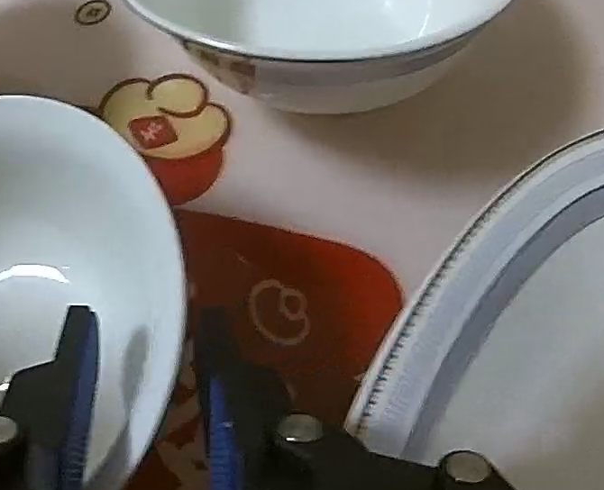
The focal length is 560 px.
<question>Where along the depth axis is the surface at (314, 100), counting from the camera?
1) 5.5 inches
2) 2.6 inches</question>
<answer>1</answer>
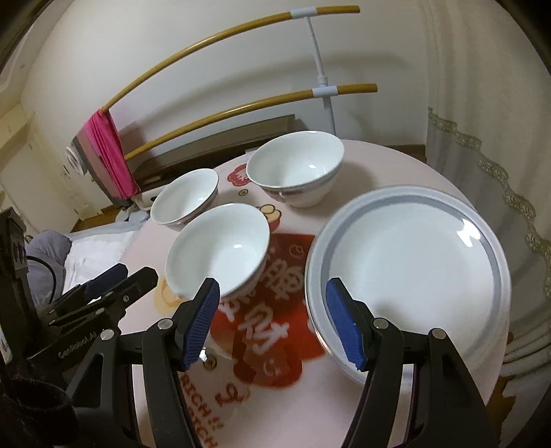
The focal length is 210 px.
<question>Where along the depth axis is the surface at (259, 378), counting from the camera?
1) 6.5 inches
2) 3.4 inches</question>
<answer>1</answer>
